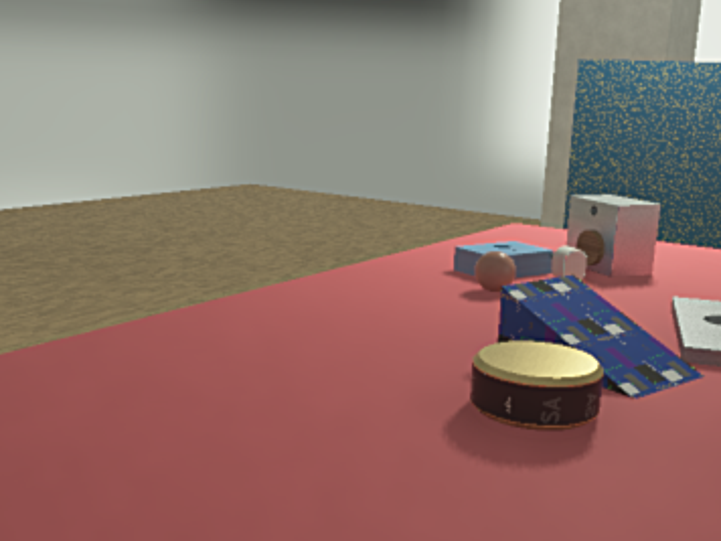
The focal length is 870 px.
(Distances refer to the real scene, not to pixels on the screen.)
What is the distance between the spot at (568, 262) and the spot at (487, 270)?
117 millimeters
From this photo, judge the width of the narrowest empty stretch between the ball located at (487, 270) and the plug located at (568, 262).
73 millimeters
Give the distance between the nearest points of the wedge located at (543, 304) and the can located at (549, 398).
32 millimeters
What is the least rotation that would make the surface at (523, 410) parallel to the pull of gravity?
0 deg
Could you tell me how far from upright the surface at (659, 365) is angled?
68 deg
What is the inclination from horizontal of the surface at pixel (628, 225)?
90 deg
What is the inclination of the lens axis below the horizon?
12 deg
